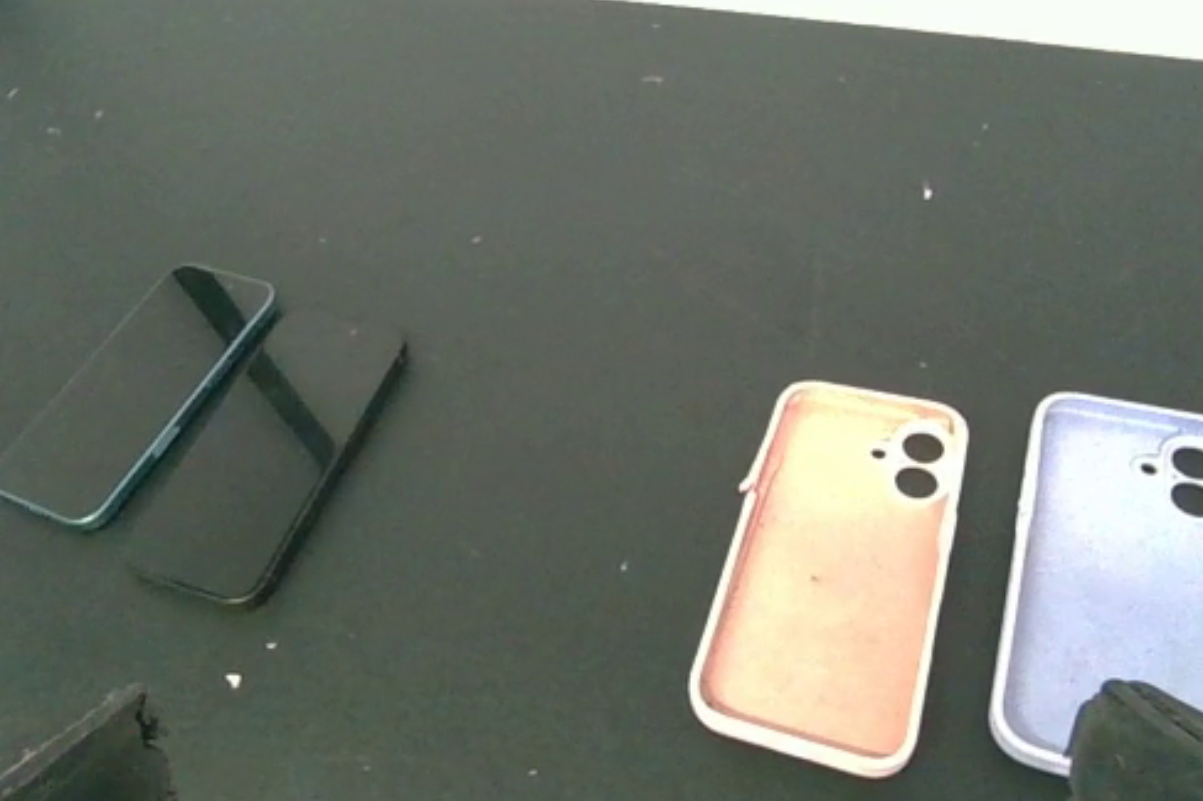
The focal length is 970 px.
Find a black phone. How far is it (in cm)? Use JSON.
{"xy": [225, 521], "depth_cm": 40.2}
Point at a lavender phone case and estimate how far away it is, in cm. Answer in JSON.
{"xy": [1130, 585], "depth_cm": 33.7}
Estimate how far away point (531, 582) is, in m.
0.37
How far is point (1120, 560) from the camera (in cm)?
34.3
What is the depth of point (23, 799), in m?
0.07
